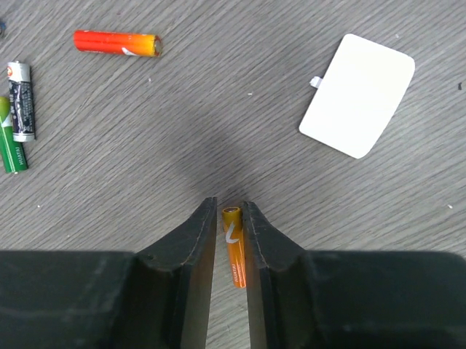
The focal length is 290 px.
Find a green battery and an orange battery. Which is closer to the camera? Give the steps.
Green battery: at (12, 152), depth ~ 16.1 cm
Orange battery: at (88, 41), depth ~ 13.9 cm
Comparison: 13.9 < 16.1
Closer to the camera: orange battery
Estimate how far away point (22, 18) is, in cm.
15.2
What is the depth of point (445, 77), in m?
0.125
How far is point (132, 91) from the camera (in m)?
0.150
